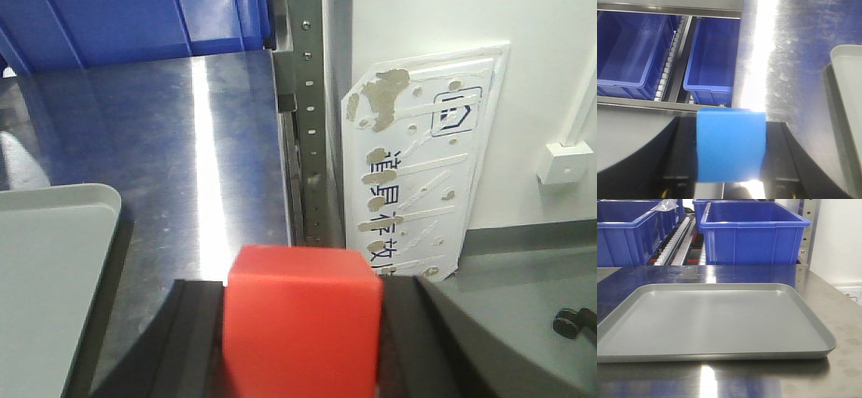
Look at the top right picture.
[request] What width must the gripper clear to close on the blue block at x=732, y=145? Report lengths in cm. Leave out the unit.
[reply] 3.2
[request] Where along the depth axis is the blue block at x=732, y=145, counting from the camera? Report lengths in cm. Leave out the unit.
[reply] 9.6
